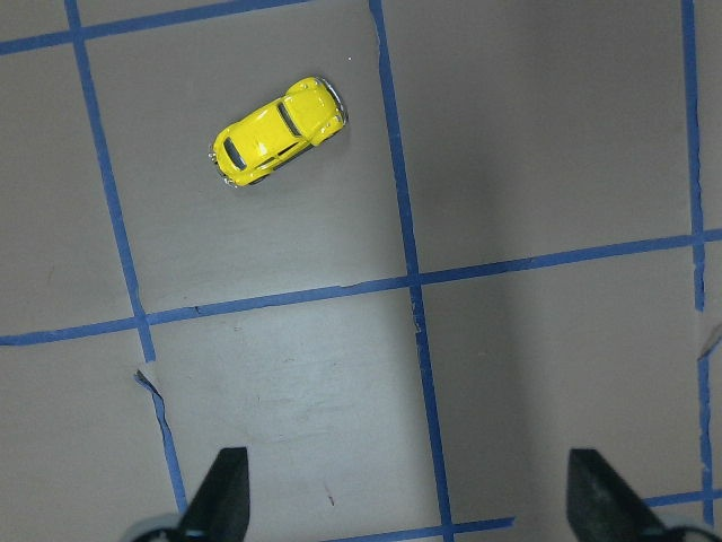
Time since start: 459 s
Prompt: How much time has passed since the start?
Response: 459 seconds have passed since the start.

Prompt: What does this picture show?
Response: A yellow toy car sits on a grey surface marked with a grid of blue tape, with two dark gripper fingers at the bottom edge.

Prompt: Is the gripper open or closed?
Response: It is open.

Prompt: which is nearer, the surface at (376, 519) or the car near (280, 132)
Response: the car near (280, 132)

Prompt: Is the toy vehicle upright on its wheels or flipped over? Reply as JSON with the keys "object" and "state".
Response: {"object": "toy vehicle", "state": "upright"}

